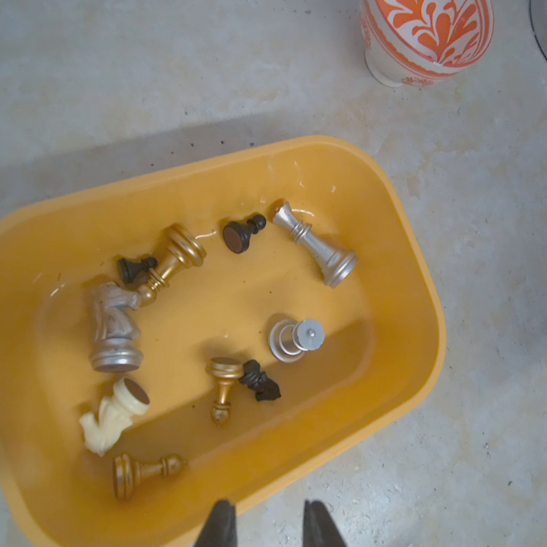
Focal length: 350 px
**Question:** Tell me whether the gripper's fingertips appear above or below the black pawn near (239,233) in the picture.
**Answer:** In the picture, the gripper's fingertips are below the black pawn near (239,233).

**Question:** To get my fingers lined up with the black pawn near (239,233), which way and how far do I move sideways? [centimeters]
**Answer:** About 1.1 centimeters left, I think.

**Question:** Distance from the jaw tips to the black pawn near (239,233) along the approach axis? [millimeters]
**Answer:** The black pawn near (239,233): 169 millimeters.

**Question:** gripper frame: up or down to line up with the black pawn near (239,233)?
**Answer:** It's up.

